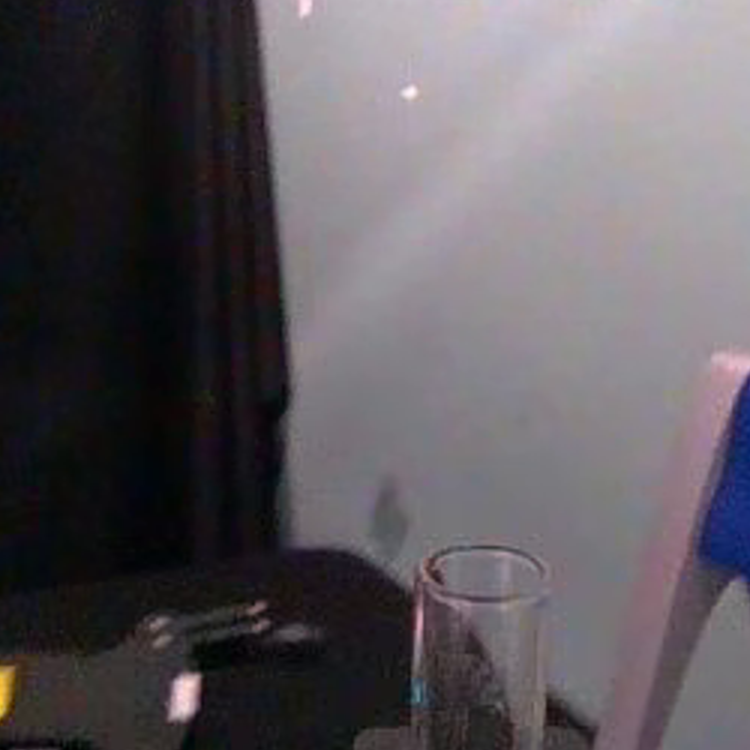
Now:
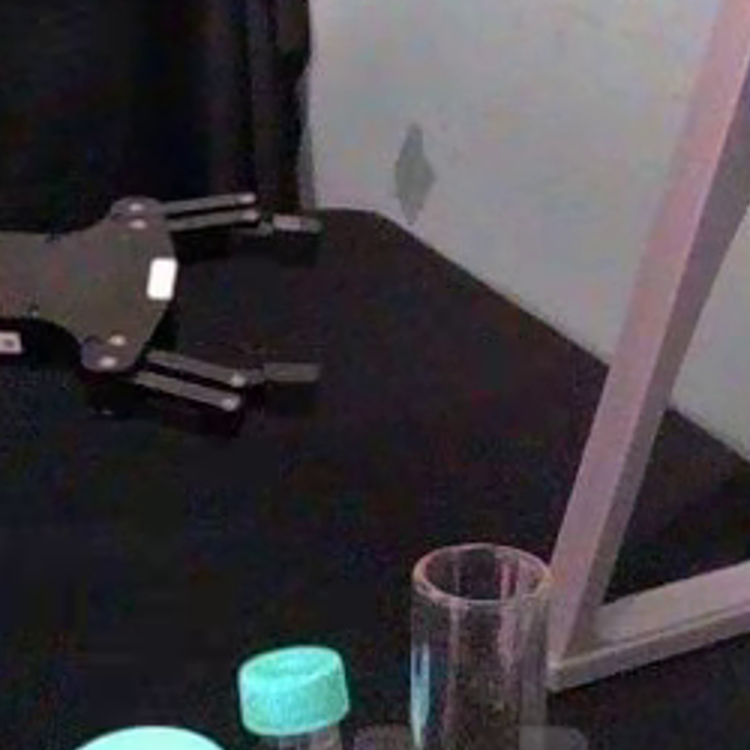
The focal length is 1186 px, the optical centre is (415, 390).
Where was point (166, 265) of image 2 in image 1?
[187, 682]
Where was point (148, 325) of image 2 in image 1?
[173, 745]
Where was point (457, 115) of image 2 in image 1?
[430, 472]
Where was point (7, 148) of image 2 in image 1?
[5, 493]
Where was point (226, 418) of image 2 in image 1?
out of view
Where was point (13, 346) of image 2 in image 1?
out of view
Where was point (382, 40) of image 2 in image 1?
[359, 398]
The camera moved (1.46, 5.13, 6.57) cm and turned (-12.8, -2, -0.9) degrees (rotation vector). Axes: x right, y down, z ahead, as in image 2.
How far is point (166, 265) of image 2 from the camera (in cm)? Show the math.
Match in image 1: (187, 682)
Lens distortion: small
Corrected for the turn = (187, 682) rotated by (12.8, 2, 0.9) degrees = (233, 407)
Shift in y = 407 − 265 = 142 px
Pixels from centre = 407 − 390 = 17 px
Depth = (focal length × move down − pixels from centre × move ahead) ÷ shift = (1186 × 5.13 − 17 × 6.57) ÷ 142 = (6084.18 − 111.69) ÷ 142 = 5972.49 ÷ 142 = 42.1 cm
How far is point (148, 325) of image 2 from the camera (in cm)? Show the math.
Match in image 1: (173, 745)
Lens distortion: small
Corrected for the turn = (173, 745) rotated by (12.8, 2, 0.9) degrees = (221, 465)
Shift in y = 465 − 325 = 140 px
Pixels from centre = 465 − 390 = 75 px
Depth = (focal length × move down − pixels from centre × move ahead) ÷ shift = (1186 × 5.13 − 75 × 6.57) ÷ 140 = (6084.18 − 492.75) ÷ 140 = 5591.43 ÷ 140 = 39.9 cm
